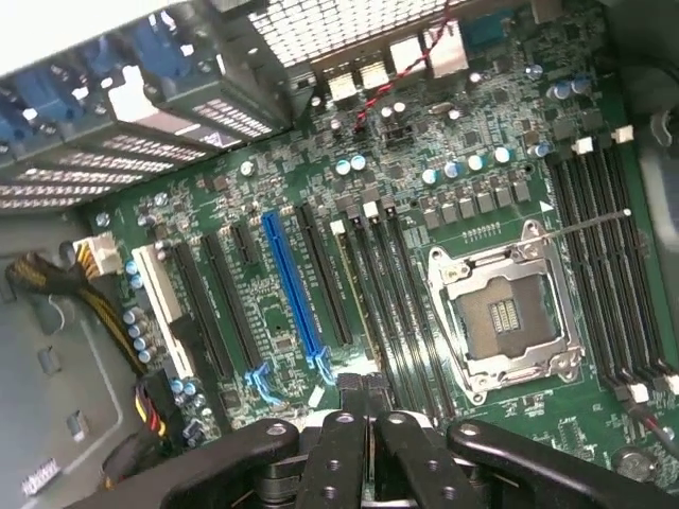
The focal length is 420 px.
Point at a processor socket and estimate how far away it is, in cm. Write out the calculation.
Location: (501, 299)
Endpoints: (488, 250), (524, 381)
Apparent size = sqrt((524 - 488)^2 + (381 - 250)^2) = 136 px
Physical size: about 8.4 cm
Depth = focal length * physical size / apparent size = 420 * 8.4 / 136 = 25.9 cm
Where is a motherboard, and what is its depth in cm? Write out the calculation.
Location: (451, 244)
Endpoints: (135, 342), (652, 236)
Apparent size = sqrt((652 - 135)^2 + (342 - 236)^2) = 528 px
Physical size: about 32.3 cm
Depth = focal length * physical size / apparent size = 420 * 32.3 / 528 = 25.7 cm
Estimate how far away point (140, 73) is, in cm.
14.2
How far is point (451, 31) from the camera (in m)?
0.205
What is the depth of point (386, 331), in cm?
25.9
